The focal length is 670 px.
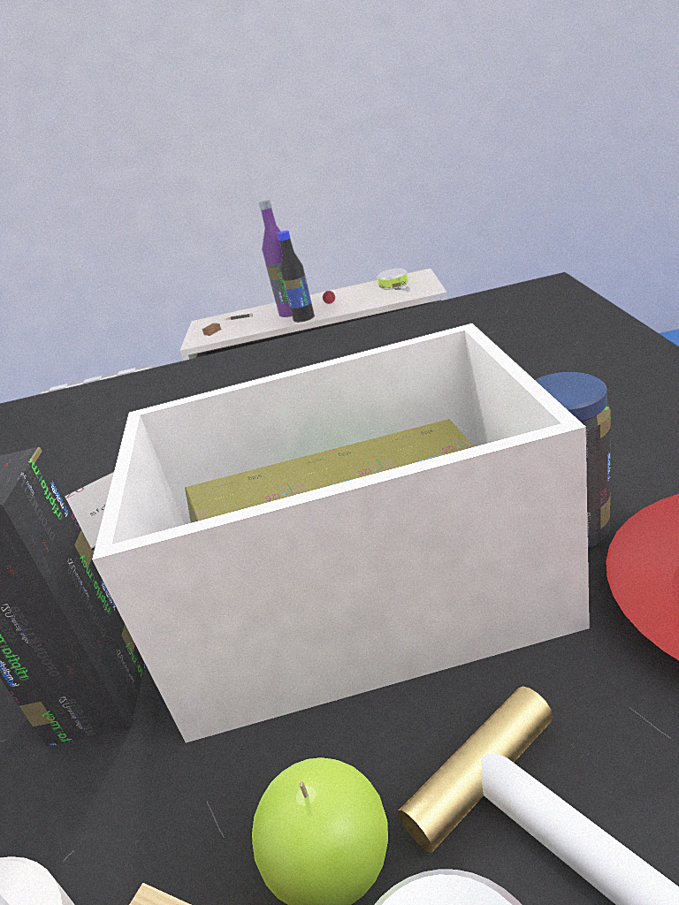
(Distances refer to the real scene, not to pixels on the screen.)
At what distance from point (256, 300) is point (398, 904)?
264.1 cm

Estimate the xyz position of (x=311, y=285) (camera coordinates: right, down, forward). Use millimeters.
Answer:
(-114, -686, 2726)

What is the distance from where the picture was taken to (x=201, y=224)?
8.466ft

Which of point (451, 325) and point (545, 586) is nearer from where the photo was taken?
point (545, 586)

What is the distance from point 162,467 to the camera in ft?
1.886

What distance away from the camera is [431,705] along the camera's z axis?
1.490ft

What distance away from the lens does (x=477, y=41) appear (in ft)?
7.647

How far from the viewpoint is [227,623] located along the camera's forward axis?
42.3cm

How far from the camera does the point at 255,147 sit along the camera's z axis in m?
2.456

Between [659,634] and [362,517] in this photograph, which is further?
[659,634]

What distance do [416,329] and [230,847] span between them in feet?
2.619

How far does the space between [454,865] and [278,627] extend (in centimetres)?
16.7

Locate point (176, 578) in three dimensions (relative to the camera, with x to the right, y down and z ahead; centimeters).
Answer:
(-9.8, 7.6, 40.0)

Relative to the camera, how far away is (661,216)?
105.24 inches

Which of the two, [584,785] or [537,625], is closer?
[584,785]

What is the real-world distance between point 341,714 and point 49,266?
102.90 inches

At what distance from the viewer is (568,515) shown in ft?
1.404
